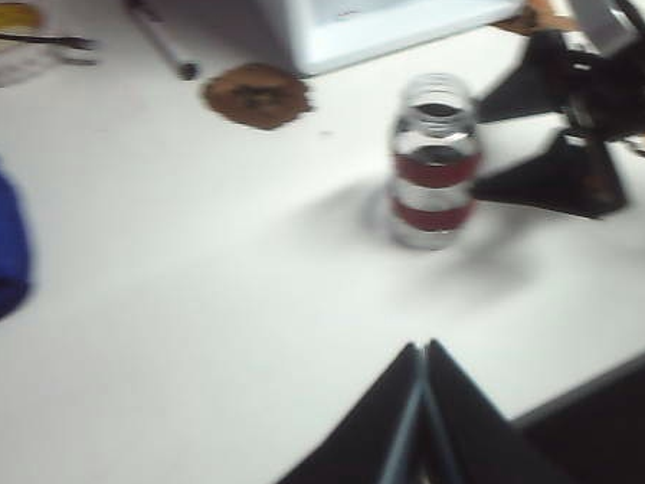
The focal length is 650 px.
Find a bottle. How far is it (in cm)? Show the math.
Position in the image: (434, 137)
Endpoints: (394, 160), (479, 162)
Span in pixels = √((479 − 394)² + (162 − 160)²) = 85 px
Physical span ≈ 5.7 cm
Depth = focal length × physical span / span in pixels = 650 × 5.7 / 85 = 43.6 cm
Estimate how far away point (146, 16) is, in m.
0.664
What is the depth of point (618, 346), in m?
0.444
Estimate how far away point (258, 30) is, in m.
0.666
